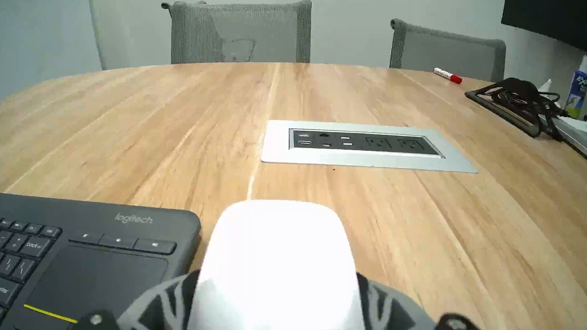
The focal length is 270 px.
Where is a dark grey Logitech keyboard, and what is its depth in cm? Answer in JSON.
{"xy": [41, 268], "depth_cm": 14.4}
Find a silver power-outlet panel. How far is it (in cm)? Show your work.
Location: (366, 147)
Edges: (264, 140), (459, 150)
Size in pixels = sqrt((459 - 264)^2 + (150 - 140)^2) = 195 px
Real size: about 25.0 cm
Depth = focal length * real size / size in pixels = 270 * 25.0 / 195 = 34.6 cm
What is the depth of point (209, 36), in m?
0.828
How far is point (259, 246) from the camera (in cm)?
10.9
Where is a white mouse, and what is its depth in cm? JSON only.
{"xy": [278, 314], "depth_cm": 8.9}
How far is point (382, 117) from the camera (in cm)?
40.9
